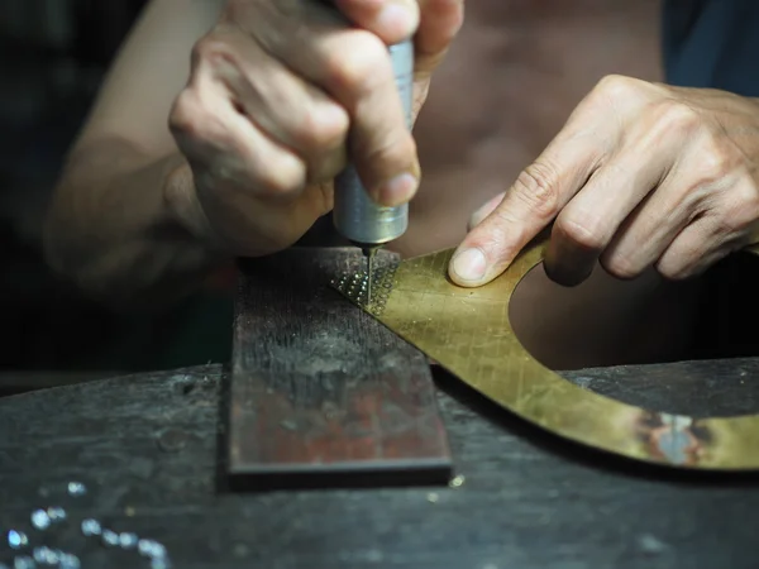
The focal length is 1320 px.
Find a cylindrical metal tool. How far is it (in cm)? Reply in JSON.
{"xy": [353, 191], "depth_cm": 48.4}
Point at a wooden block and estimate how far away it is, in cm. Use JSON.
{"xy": [324, 385], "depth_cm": 47.9}
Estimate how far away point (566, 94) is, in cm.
70.2
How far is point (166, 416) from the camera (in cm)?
48.4
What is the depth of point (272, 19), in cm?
46.2
